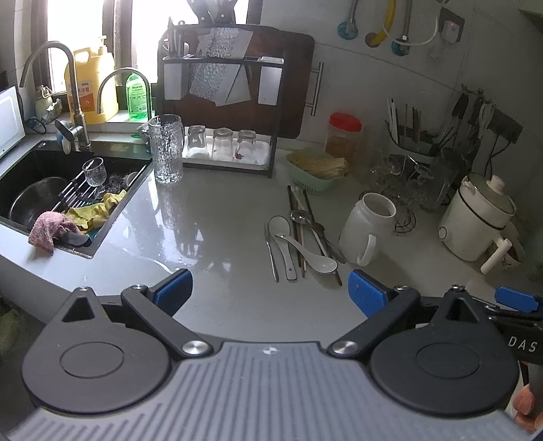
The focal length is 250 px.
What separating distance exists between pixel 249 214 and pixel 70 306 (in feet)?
1.592

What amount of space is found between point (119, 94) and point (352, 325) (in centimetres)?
104.6

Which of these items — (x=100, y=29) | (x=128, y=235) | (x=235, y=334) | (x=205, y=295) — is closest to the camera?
(x=235, y=334)

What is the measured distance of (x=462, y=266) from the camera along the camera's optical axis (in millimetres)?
508

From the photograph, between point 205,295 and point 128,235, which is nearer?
point 205,295

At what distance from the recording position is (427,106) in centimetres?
63.4

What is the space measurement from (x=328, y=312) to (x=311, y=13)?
2.293 ft

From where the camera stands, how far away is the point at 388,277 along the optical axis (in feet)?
1.523

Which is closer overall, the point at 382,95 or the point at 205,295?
the point at 205,295

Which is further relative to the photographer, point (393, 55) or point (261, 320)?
point (393, 55)

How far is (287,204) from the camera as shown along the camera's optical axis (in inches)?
23.30

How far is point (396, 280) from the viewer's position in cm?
46.1

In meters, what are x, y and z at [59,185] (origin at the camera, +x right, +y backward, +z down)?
(-0.754, -0.669, -0.099)

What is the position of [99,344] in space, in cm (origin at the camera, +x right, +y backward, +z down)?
(-4.7, -5.0, 3.5)

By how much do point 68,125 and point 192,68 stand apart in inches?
20.60

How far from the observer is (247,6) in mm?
510

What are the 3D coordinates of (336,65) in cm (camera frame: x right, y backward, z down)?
(17.9, -60.0, -40.8)

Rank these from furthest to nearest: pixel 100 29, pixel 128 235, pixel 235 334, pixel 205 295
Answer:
pixel 100 29
pixel 128 235
pixel 205 295
pixel 235 334

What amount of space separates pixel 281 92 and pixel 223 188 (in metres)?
0.263

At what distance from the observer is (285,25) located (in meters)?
0.540

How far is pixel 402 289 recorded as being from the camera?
93mm

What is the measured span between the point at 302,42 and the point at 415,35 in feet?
1.105

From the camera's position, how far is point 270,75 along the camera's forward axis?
49.7 centimetres
